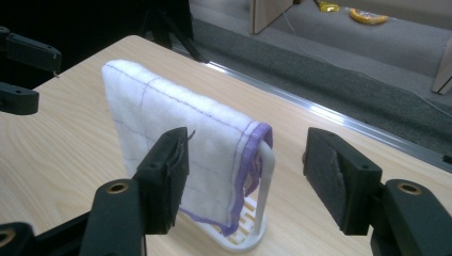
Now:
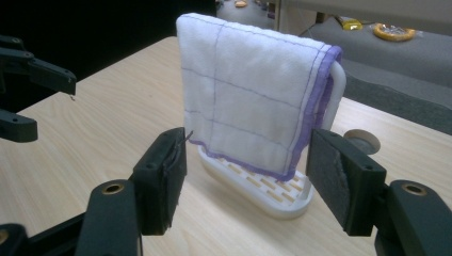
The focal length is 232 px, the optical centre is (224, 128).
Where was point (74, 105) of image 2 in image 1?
[21, 123]
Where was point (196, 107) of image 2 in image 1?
[135, 157]
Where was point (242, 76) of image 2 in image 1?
hidden
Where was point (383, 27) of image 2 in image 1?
[358, 10]
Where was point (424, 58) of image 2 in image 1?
[396, 42]
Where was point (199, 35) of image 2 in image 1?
[124, 93]
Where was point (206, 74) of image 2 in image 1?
[137, 131]
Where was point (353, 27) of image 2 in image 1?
[330, 9]
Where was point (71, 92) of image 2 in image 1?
moved
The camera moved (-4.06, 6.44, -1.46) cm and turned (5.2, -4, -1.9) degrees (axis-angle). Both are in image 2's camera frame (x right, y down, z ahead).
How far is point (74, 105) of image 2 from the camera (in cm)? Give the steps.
Match in image 1: (21, 123)
Lens distortion: small
Corrected for the turn = (21, 123) rotated by (-5.2, 4, 1.9) degrees = (48, 138)
Disparity in y = 138 - 105 = 33 px
Pixels from centre = 138 - 128 = 10 px
Depth = (focal length × move down - pixels from centre × move ahead) / disparity = (232 × 6.44 - 10 × (-1.46)) / 33 = (1494.08 - (-14.6)) / 33 = 1508.68 / 33 = 45.7 cm
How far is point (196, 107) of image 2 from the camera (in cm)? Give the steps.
Match in image 1: (135, 157)
Lens distortion: small
Corrected for the turn = (135, 157) rotated by (-5.2, 4, 1.9) degrees = (151, 175)
Disparity in y = 175 - 107 = 68 px
Pixels from centre = 175 - 128 = 47 px
Depth = (focal length × move down - pixels from centre × move ahead) / disparity = (232 × 6.44 - 47 × (-1.46)) / 68 = (1494.08 - (-68.62)) / 68 = 1562.7 / 68 = 23.0 cm
